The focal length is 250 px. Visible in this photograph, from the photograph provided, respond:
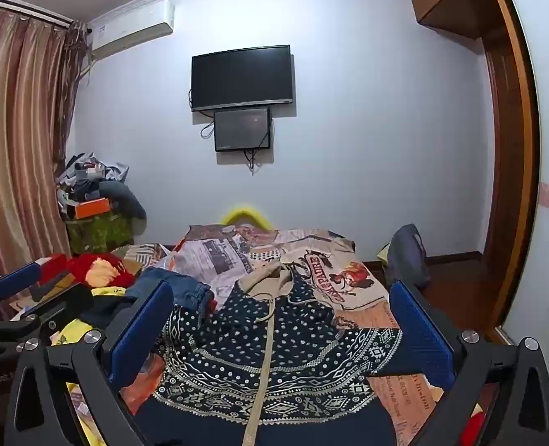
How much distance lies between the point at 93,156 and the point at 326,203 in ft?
6.513

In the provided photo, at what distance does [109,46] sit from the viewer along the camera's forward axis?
1475mm

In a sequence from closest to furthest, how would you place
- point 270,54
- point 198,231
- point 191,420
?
point 191,420
point 198,231
point 270,54

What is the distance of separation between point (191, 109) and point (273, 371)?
1784 mm

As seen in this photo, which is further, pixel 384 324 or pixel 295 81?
pixel 295 81

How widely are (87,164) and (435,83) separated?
286.5 centimetres

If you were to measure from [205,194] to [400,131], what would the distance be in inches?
60.73

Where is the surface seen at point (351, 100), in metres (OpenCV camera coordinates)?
(0.548, -0.869, 1.596)

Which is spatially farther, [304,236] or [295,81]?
[295,81]

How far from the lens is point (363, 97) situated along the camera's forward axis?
5.186ft

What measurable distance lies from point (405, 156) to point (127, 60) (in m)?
2.450

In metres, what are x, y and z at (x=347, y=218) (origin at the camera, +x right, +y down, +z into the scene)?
(0.540, -0.034, 1.838)

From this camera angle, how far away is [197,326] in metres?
0.547

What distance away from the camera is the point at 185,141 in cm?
177.3

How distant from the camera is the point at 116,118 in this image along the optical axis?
1751mm

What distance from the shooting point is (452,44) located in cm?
134.4

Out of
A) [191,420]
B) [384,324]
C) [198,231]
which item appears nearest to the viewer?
[191,420]

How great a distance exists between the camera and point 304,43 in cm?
150.1

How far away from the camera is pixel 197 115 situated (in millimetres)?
1713

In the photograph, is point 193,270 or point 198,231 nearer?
point 193,270

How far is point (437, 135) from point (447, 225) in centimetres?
75.2

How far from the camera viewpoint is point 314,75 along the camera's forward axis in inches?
61.65

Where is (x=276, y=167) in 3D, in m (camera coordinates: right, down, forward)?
(0.015, -0.392, 1.780)
